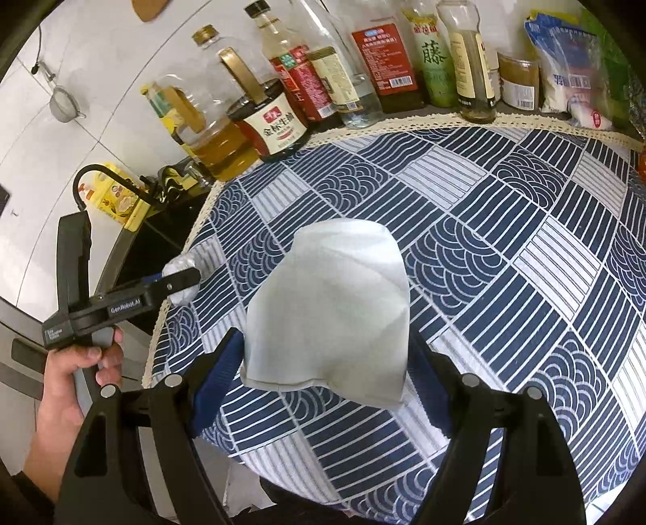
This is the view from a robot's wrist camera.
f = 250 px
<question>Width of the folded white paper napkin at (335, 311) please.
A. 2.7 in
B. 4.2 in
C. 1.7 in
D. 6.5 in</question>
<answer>A</answer>
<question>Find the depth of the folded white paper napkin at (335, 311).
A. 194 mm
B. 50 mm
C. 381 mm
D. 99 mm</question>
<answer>D</answer>
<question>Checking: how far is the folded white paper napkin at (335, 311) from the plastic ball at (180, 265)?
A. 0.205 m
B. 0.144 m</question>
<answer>A</answer>
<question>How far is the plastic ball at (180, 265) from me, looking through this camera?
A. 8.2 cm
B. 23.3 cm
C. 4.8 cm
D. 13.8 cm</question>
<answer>B</answer>
